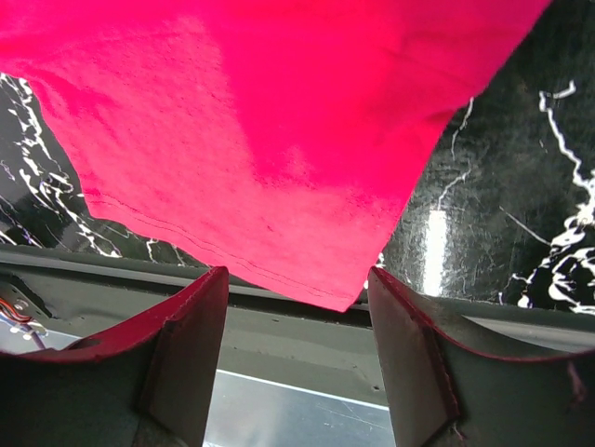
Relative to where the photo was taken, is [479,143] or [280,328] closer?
[479,143]

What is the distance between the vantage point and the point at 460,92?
12.7 centimetres

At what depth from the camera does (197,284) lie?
12.1 centimetres

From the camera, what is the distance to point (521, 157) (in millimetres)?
144

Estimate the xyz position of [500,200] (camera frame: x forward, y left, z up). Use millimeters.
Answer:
(160, -88, 12)

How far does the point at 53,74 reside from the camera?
0.180m

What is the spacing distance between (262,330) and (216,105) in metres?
0.196

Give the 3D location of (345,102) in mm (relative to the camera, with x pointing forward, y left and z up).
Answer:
(147, -18, 50)

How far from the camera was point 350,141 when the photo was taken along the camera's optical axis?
0.521 ft

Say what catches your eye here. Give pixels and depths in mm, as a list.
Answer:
- red cloth (260, 112): 163 mm

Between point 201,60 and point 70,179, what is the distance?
15.0 centimetres

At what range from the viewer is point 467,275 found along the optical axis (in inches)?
7.71

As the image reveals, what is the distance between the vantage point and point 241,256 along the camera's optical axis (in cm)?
24.1

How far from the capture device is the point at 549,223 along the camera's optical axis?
0.160 m

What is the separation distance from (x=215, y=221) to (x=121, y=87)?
0.088 metres

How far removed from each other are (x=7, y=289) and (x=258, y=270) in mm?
337

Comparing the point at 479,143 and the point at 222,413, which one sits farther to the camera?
the point at 222,413

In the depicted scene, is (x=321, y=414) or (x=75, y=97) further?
(x=321, y=414)
